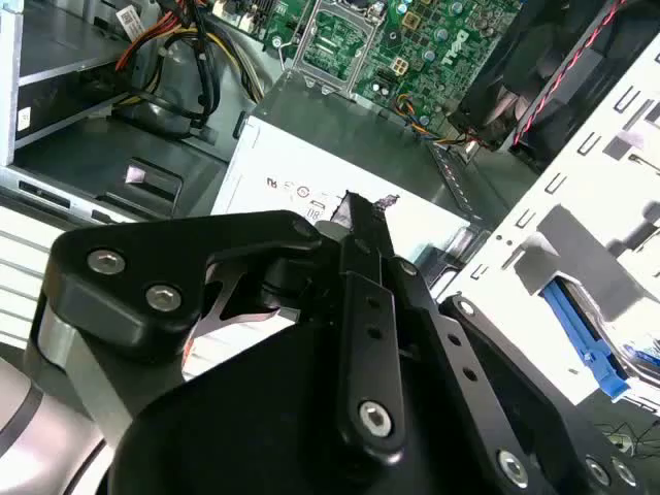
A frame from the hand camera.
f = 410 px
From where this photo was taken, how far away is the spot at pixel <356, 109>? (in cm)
Roughly 31.7cm.
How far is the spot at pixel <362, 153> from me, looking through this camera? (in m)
Roughly 0.233m.
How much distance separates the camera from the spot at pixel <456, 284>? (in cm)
Roughly 22.9cm.
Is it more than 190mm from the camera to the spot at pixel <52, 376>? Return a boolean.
False
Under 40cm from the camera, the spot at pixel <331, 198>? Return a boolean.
True
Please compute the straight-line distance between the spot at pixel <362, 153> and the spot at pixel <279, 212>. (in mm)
Roughly 127mm.
